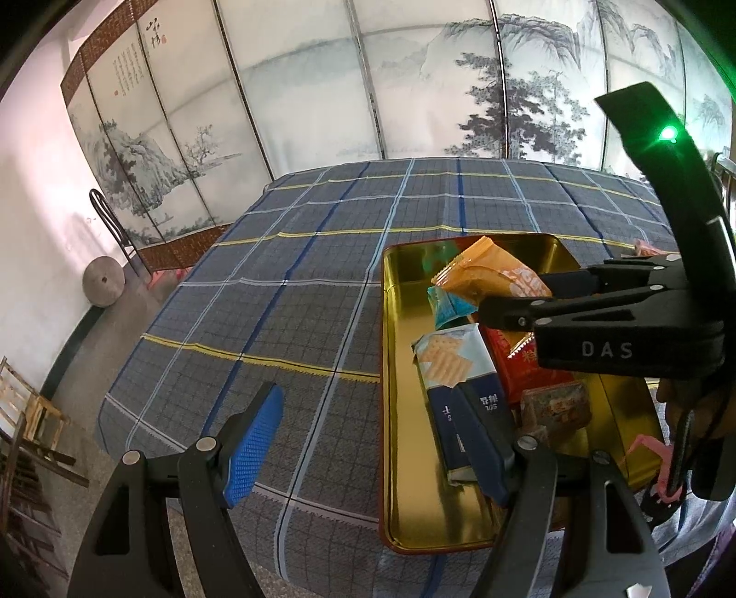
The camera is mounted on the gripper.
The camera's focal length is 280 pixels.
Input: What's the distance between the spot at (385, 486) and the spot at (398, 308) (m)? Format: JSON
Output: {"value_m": 0.169}
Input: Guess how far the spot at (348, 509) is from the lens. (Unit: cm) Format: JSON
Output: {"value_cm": 15.2}
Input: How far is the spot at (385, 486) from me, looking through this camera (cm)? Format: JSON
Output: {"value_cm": 11.9}
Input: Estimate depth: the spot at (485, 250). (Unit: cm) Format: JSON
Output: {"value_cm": 17.3}
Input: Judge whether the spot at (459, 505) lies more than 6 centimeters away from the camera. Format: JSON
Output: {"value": true}
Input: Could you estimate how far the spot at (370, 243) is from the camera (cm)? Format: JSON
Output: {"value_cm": 35.5}
